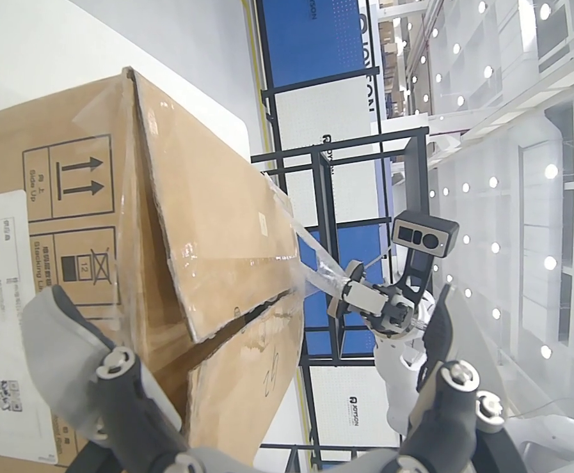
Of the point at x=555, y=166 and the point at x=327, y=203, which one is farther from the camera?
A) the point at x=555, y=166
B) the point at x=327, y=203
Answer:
A
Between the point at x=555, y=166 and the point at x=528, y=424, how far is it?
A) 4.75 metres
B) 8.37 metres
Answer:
A
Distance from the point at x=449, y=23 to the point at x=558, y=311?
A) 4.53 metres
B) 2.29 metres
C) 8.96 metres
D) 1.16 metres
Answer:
A
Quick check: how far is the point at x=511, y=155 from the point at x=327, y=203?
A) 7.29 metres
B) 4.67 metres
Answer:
B
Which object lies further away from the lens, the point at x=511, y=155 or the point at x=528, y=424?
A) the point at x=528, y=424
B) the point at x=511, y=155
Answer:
B
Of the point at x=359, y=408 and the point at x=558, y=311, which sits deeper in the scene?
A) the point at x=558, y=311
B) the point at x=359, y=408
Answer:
A
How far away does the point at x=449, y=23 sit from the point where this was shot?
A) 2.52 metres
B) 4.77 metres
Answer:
B
